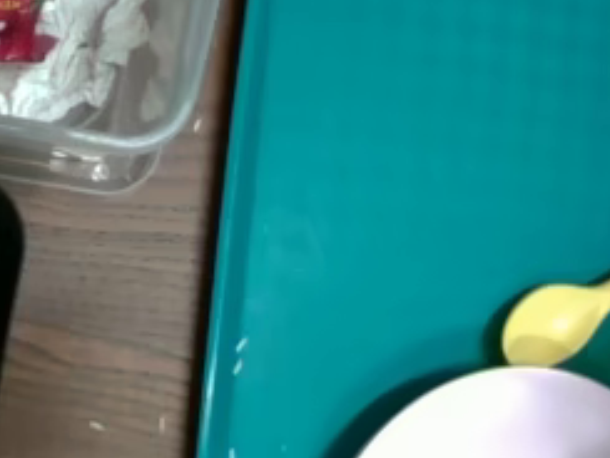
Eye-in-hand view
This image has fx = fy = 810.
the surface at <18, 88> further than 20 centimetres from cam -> yes
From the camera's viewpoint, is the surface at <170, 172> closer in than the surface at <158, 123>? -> no
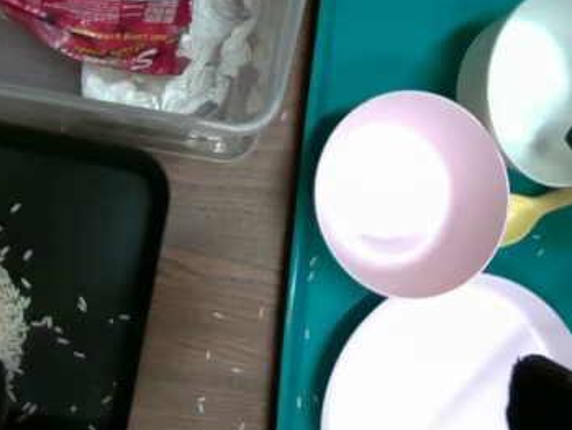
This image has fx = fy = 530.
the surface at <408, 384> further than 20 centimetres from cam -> yes
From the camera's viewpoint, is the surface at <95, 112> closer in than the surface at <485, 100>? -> yes
